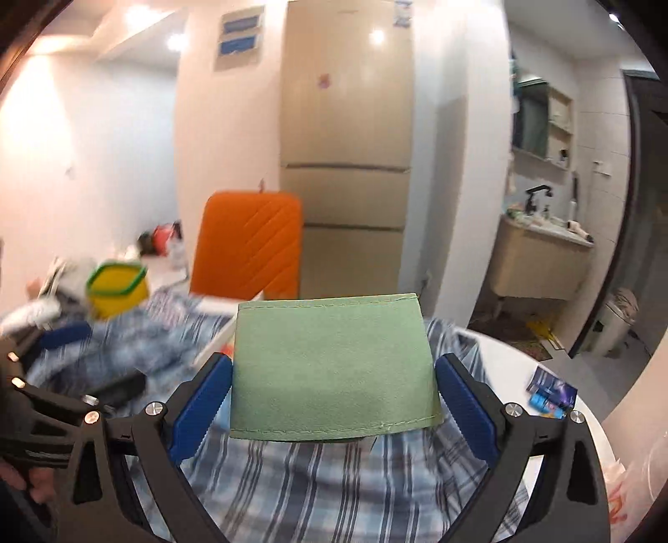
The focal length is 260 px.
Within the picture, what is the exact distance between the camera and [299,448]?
236 mm

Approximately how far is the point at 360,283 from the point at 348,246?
0.182m

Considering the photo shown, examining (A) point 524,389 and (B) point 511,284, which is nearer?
(A) point 524,389

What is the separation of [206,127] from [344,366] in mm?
1745

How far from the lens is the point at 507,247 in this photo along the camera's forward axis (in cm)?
107.2

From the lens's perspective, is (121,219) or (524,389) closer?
(524,389)

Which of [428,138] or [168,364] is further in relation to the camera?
[428,138]

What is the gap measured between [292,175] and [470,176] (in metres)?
0.751

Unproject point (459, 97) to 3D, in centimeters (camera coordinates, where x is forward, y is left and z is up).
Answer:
(84.9, -57.7, 85.2)

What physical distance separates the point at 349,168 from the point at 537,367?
34.40 inches

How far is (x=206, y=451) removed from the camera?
8.36 inches

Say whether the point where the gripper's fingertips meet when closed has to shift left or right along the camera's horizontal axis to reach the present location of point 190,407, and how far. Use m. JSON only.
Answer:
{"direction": "left", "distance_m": 0.050}

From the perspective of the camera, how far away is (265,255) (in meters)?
0.635

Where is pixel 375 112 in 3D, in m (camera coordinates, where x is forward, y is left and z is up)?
(0.794, -0.153, 0.625)

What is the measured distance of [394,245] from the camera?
40.89 inches

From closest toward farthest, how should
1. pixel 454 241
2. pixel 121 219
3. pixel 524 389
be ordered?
pixel 524 389
pixel 454 241
pixel 121 219

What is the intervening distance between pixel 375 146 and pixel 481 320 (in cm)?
141.2

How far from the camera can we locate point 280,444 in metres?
0.239

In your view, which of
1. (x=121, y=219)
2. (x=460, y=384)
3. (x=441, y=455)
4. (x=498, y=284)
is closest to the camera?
(x=460, y=384)

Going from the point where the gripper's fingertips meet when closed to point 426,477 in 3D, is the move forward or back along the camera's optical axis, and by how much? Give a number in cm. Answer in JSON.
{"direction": "forward", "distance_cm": 6.4}

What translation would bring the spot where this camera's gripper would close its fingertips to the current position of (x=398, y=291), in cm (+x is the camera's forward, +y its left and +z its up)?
(161.3, -44.9, -3.0)

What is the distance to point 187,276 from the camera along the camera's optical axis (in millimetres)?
2064

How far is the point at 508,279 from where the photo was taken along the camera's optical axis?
1123 millimetres

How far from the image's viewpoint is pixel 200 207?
1.533 m

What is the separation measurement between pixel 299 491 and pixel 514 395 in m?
0.322

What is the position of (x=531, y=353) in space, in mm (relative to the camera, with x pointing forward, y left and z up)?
(1294, -1328, -482)

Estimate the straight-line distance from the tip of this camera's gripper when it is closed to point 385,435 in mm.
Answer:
196
